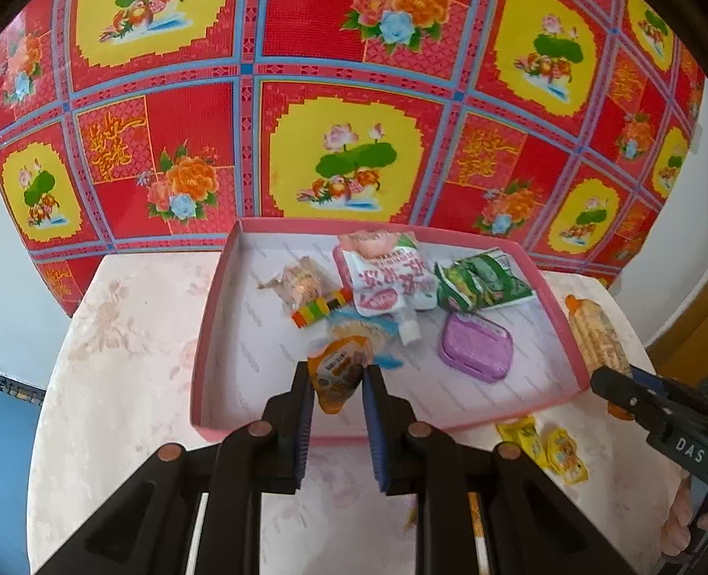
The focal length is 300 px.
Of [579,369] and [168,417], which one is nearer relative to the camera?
[168,417]

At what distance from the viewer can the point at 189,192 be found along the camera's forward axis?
7.82 inches

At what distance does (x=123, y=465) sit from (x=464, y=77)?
33.5 centimetres

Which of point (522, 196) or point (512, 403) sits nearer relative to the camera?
point (512, 403)

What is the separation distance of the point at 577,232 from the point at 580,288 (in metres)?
0.076

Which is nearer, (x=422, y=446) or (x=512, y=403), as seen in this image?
(x=422, y=446)

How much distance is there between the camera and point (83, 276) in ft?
0.732

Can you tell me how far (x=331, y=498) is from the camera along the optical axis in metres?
0.130

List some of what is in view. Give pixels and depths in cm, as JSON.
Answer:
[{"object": "green packet", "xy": [478, 280], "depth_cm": 21.1}, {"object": "red patterned cloth", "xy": [347, 85], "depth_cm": 16.4}, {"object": "small orange packet", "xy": [340, 371], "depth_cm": 11.0}, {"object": "striped candy roll", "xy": [320, 308], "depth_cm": 20.4}, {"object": "white-pink pouch", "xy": [386, 280], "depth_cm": 20.9}, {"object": "pink tray", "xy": [211, 314], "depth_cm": 16.8}]

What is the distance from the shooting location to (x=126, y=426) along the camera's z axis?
0.126 m

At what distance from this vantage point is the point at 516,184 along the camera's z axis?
0.775 ft

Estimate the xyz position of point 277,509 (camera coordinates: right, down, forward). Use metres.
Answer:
(-0.038, 0.116, 0.120)

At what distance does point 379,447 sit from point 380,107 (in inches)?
7.82

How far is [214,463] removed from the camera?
5.9cm

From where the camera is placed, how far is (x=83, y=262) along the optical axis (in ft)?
0.698

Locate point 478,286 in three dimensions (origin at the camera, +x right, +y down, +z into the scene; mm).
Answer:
(93, -1, 209)

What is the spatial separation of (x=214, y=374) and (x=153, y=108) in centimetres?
18.5

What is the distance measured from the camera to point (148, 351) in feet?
0.540
